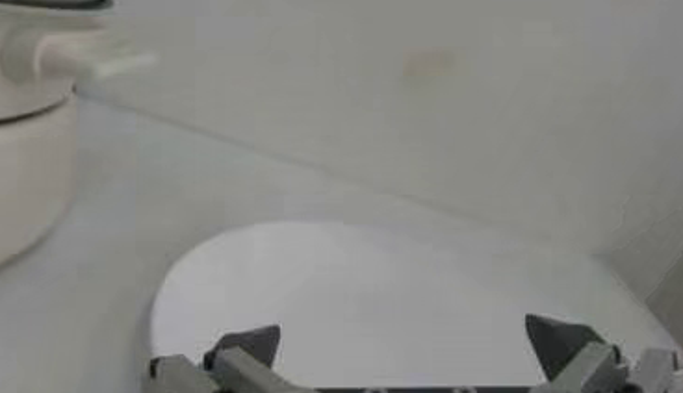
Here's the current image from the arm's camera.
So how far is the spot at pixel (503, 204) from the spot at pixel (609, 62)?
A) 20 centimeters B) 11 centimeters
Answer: A) 20 centimeters
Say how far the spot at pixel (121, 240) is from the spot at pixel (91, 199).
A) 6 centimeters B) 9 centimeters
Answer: A) 6 centimeters
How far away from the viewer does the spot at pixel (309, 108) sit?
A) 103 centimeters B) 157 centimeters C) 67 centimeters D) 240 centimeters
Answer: C) 67 centimeters
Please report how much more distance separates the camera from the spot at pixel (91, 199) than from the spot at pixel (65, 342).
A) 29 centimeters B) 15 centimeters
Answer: B) 15 centimeters
